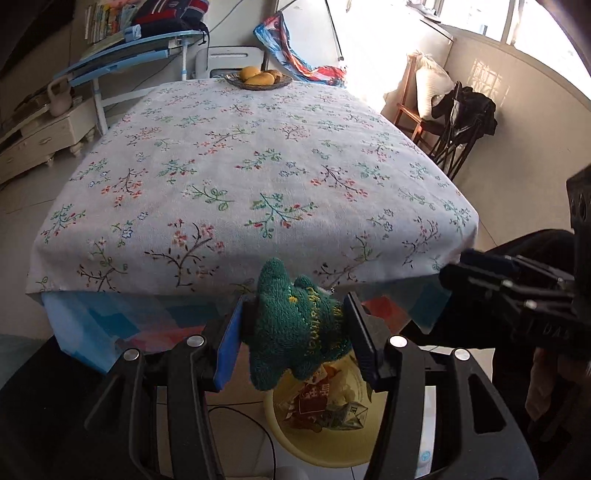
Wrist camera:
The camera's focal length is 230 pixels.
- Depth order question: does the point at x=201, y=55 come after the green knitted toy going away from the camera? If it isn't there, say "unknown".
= Yes
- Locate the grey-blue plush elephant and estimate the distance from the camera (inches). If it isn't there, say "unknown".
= unknown
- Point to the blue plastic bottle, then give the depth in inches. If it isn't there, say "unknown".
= unknown
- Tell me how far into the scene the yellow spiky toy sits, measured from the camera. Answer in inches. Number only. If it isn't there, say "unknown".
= unknown
